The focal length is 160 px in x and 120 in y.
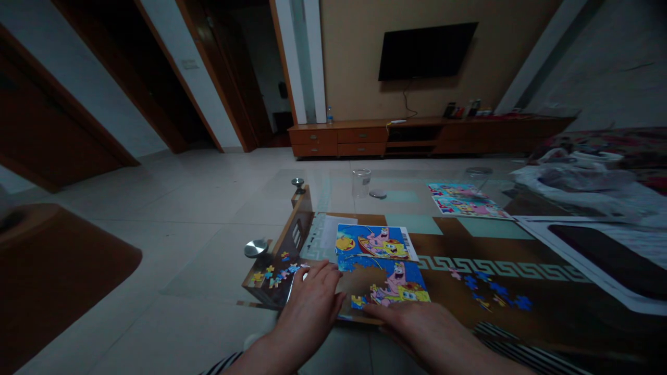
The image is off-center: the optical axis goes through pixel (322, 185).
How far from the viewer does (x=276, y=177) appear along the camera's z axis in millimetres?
1531

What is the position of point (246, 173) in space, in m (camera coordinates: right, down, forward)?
(-0.790, -0.163, 1.689)

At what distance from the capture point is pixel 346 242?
366mm

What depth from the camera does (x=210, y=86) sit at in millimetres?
1668

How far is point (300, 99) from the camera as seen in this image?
1.696 metres

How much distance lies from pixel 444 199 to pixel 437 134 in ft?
4.578

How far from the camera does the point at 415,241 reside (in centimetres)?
70.6

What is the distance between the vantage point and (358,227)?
0.402 m

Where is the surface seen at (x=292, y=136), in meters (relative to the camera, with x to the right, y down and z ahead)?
(-0.304, -0.639, 1.622)

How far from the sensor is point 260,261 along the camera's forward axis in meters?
0.421

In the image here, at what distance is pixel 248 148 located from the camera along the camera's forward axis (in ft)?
7.728

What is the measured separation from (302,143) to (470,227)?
1.543 m

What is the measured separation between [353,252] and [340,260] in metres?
0.036

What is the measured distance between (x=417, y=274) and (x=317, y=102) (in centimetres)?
195.7

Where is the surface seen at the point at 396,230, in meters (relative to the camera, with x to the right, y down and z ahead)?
(0.177, 0.145, 0.390)

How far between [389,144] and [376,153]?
6.20 inches

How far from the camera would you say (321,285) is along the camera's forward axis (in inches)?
9.29

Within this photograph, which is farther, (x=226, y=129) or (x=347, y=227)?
(x=226, y=129)

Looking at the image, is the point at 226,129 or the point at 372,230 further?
the point at 226,129

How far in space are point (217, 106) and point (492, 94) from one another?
279.3cm
